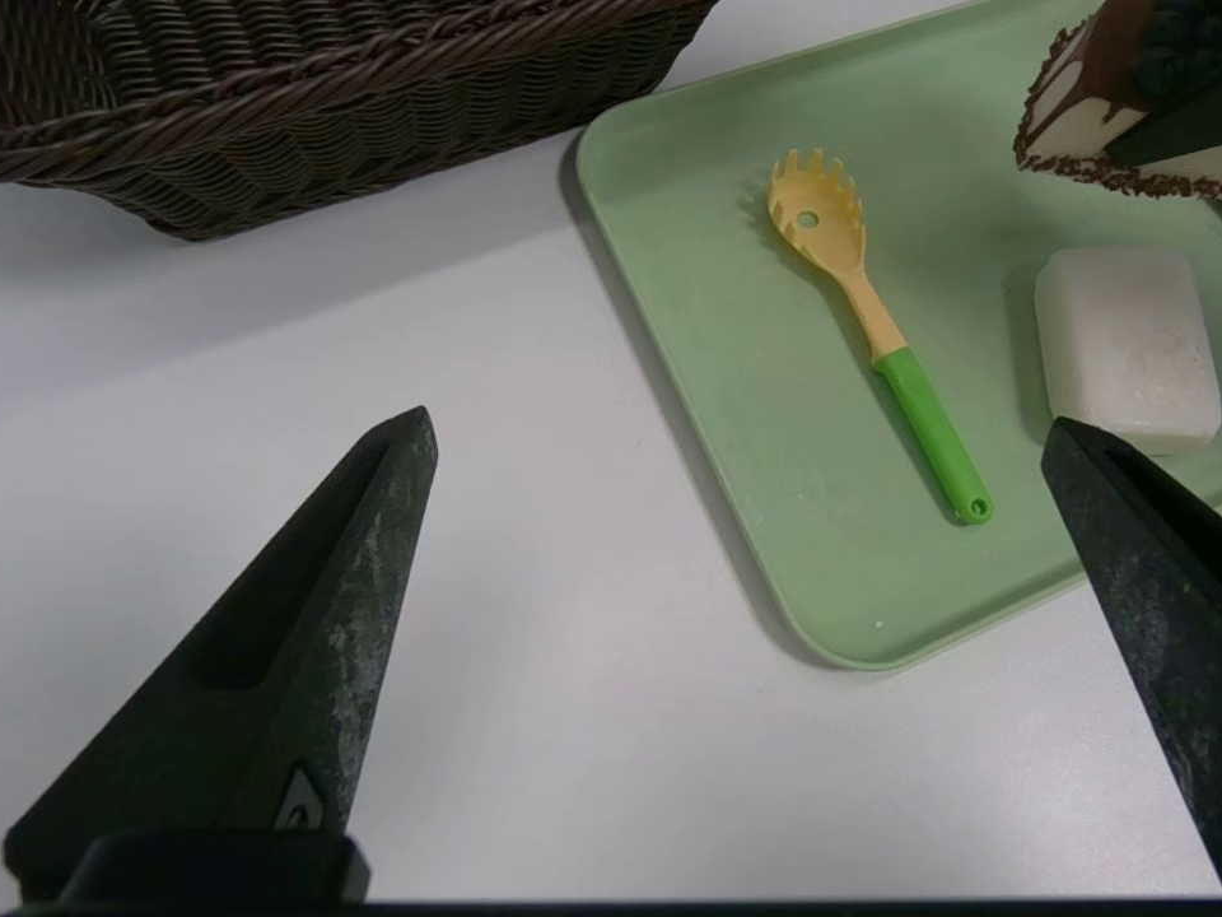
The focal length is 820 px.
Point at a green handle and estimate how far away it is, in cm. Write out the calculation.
Position in the image: (898, 367)
Edges: (890, 352), (983, 521)
Size in the image = √((983 - 890)² + (521 - 352)²) = 193 px
Physical size ≈ 7.5 cm
Depth = focal length · physical size / size in the image = 820 · 7.5 / 193 = 31.9 cm
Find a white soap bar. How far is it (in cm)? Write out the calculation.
Position in the image: (1129, 371)
Edges: (1043, 362), (1207, 338)
Size in the image = √((1207 - 1043)² + (362 - 338)²) = 166 px
Physical size ≈ 6.4 cm
Depth = focal length · physical size / size in the image = 820 · 6.4 / 166 = 31.6 cm
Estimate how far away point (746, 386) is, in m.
0.34
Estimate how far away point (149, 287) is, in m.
0.34
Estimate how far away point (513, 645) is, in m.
0.30
